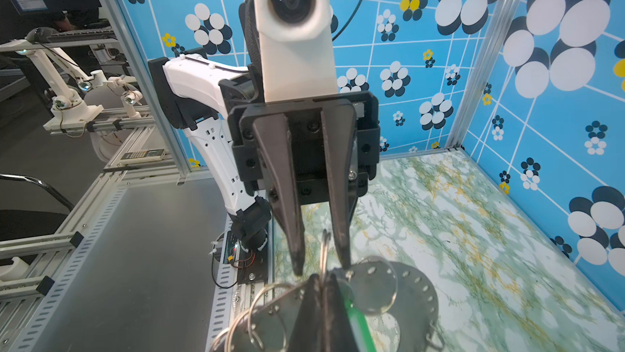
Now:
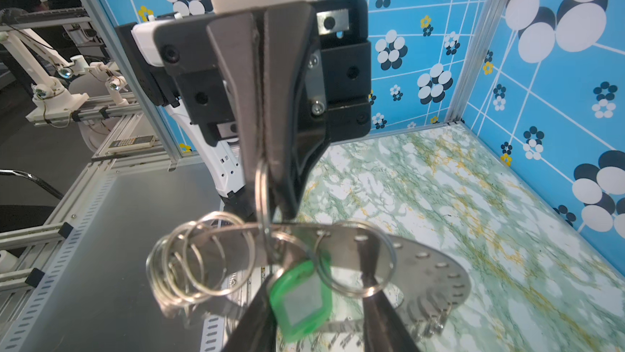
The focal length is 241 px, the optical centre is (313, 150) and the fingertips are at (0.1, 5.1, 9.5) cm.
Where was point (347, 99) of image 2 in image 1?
[364, 166]
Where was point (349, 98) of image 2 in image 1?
[365, 165]
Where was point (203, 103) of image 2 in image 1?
[251, 166]
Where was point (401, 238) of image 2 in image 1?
[403, 265]
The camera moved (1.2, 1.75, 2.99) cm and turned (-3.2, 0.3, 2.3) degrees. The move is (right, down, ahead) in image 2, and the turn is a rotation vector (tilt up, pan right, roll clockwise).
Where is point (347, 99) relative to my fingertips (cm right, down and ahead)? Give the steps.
In image 1: (364, 166)
Lens distortion: small, but non-square pixels can throw off triangulation
Depth by eye ≈ 13.4 cm
Right of the camera ≈ 1.9 cm
Down from the camera ≈ -2.6 cm
From the fingertips = (right, down, depth) - fingertips = (1.9, -2.6, 13.4) - (0.1, 5.1, 9.5) = (1.8, -7.7, 3.9) cm
Would closing now pinch that exact spot? no
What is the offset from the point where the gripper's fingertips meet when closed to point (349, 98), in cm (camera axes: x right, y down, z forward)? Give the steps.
In image 1: (365, 165)
Lens distortion: small, but non-square pixels can throw off triangulation
Depth by eye ≈ 13.5 cm
Right of the camera ≈ 2.0 cm
Down from the camera ≈ -2.7 cm
From the fingertips = (right, down, depth) - fingertips = (2.0, -2.7, 13.5) - (0.1, 5.1, 9.5) = (1.9, -7.8, 4.0) cm
Would closing now pinch that exact spot? no
